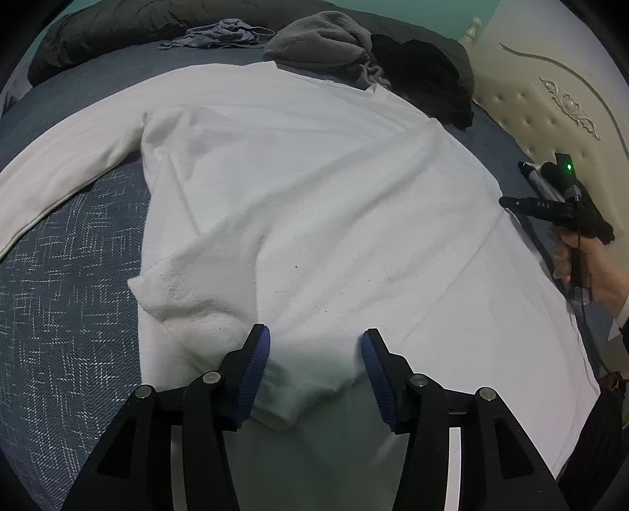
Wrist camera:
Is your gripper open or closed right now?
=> It is open.
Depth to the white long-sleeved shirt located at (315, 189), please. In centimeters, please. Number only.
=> 15.9
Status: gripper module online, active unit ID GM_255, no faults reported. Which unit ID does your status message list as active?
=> The active unit ID is GM_255.
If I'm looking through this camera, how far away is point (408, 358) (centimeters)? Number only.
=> 12.5
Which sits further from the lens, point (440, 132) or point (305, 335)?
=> point (440, 132)
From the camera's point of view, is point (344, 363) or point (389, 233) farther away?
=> point (389, 233)
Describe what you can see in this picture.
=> A white long-sleeved garment lies partly folded on a bed in front of my two black gripper fingers, with a pile of dark and grey fabric behind it and a hand holding a black device on the right.
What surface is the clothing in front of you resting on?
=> It is resting on a bed with a dark blue-grey patterned cover.
